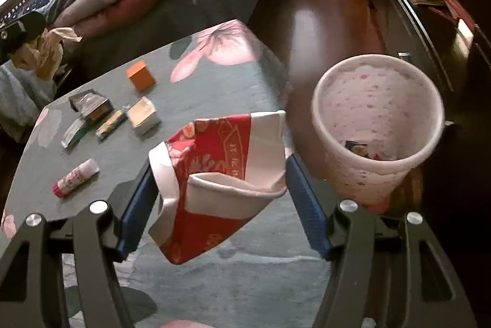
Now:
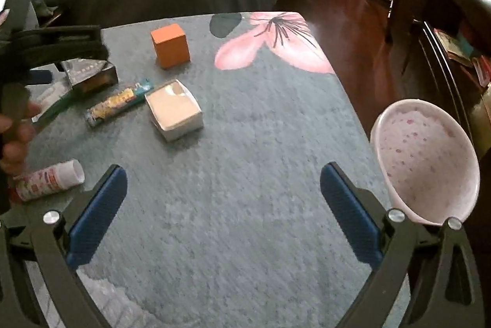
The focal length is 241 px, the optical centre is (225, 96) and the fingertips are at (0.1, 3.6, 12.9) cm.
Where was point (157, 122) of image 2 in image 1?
[133, 125]
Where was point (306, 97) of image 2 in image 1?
[227, 84]
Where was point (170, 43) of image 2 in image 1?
[137, 74]
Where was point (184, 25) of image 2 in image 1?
[153, 57]
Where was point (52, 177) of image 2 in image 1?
[79, 172]
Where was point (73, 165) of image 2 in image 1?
[90, 162]
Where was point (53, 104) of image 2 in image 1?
[76, 133]
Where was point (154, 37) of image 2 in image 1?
[128, 73]
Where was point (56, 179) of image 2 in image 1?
[81, 172]
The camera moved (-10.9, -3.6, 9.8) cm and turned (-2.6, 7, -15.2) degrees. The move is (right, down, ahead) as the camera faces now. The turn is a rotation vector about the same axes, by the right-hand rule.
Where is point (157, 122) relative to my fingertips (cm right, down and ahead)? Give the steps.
Match in image 1: (133, 125)
Lens distortion: too large to triangulate
Depth by eye ≈ 19.3 cm
Right of the camera ≈ -5.6 cm
Down from the camera ≈ 2.1 cm
Offset = (right, down, depth) - fingertips = (-5.6, 2.1, 19.3) - (0.1, 3.6, 12.9) = (-5.7, -1.5, 6.4) cm
Would the fingertips close on that exact spot? no
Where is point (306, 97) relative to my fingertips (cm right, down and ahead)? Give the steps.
Match in image 1: (227, 84)
Lens distortion: small
Corrected for the turn = (227, 84) rotated by (2.6, -7, 15.2) degrees = (202, 70)
Shift in x = 202 - 306 = -104 px
Pixels from centre = 202 - 225 = -23 px
Depth = (focal length · move right - pixels from centre · move ahead) / shift = (241 · (-10.9) - (-23) · 9.8) / (-104) = (-2626.9 - (-225.4)) / (-104) = -2401.5 / (-104) = 23.1 cm
Right of the camera ≈ 8.1 cm
Down from the camera ≈ 0.1 cm
Offset = (right, down, depth) - fingertips = (8.1, 0.1, 23.1) - (0.1, 3.6, 12.9) = (8.0, -3.5, 10.2) cm
Would the fingertips close on that exact spot? no
